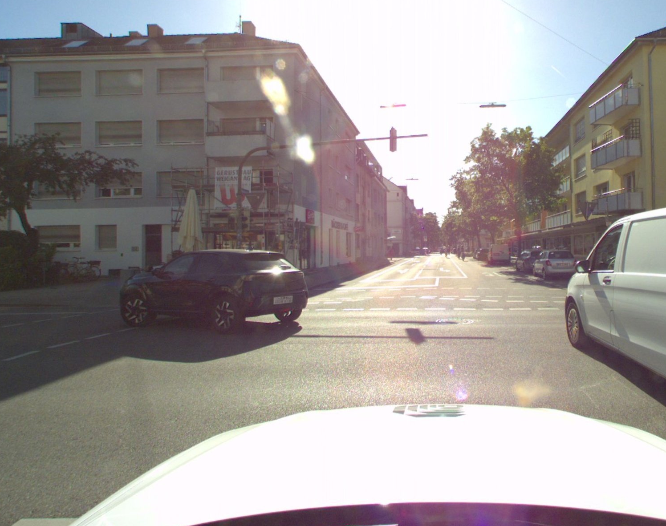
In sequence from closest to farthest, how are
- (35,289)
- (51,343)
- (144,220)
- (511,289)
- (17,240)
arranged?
(51,343), (511,289), (35,289), (17,240), (144,220)

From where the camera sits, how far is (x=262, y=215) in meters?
24.1

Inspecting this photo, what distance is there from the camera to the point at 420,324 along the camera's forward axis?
8216 mm

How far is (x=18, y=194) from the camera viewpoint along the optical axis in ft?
59.6

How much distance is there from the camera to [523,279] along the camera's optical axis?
21.1m

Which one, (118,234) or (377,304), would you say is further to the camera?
(118,234)

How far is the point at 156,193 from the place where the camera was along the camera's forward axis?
25.9m

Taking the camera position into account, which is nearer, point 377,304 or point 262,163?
point 377,304

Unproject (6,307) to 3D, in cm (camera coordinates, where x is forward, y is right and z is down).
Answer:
(1562, -959, 128)

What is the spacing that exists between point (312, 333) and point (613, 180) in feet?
78.8

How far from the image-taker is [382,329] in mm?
7951

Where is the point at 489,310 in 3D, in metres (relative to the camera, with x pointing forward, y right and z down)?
(9.76, 3.74, 1.14)

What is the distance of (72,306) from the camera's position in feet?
49.7

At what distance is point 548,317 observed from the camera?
837cm

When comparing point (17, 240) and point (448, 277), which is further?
point (17, 240)

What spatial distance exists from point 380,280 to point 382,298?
929 centimetres

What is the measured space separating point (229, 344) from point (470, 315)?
16.3ft

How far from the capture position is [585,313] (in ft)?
17.2

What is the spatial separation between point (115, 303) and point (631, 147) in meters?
23.7

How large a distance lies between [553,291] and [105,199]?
23633 millimetres

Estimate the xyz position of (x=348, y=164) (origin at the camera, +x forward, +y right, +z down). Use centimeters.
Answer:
(3703, 162, -829)

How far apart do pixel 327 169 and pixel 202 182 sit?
28.4ft

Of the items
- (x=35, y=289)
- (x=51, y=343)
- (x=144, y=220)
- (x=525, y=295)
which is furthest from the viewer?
(x=144, y=220)
